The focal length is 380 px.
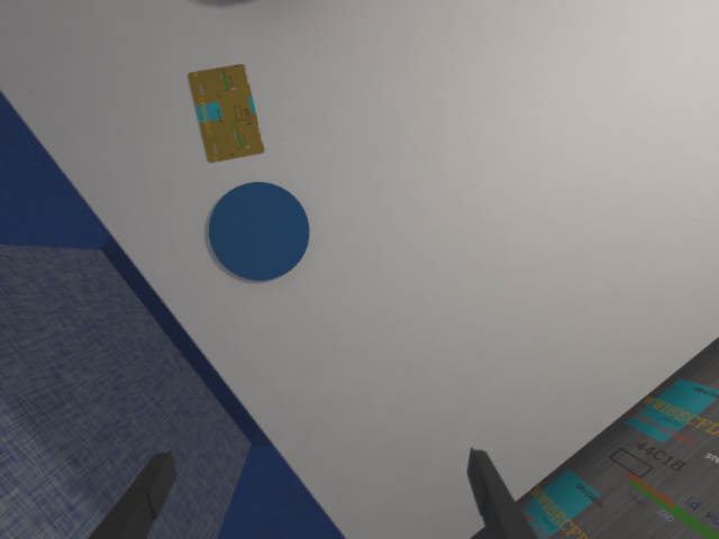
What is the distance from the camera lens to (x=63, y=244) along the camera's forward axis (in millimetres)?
1125

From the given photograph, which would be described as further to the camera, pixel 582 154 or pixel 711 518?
pixel 582 154

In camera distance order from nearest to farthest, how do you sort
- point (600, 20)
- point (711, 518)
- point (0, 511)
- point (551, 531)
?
point (711, 518)
point (551, 531)
point (600, 20)
point (0, 511)

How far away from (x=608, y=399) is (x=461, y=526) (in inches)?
8.12

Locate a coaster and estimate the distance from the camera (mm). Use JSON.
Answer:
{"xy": [258, 231], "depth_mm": 368}

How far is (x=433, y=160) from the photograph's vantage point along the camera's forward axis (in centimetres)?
38.9

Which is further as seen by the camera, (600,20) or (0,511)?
(0,511)

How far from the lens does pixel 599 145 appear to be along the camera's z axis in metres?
0.407

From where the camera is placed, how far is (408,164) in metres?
0.386

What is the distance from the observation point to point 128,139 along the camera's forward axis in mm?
358

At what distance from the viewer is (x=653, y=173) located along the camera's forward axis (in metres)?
0.414

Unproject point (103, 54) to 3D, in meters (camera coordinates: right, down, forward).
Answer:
(-0.235, -0.198, 0.354)

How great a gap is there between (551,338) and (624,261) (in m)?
0.116

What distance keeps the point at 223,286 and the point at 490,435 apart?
0.311 metres

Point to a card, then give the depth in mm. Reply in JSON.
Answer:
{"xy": [226, 112], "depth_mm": 366}

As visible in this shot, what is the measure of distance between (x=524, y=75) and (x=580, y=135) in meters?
0.086

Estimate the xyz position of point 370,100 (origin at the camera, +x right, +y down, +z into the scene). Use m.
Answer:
(0.011, -0.167, 0.381)

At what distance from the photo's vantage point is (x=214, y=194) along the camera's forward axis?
36.7 cm

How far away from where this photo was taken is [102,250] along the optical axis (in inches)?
44.75
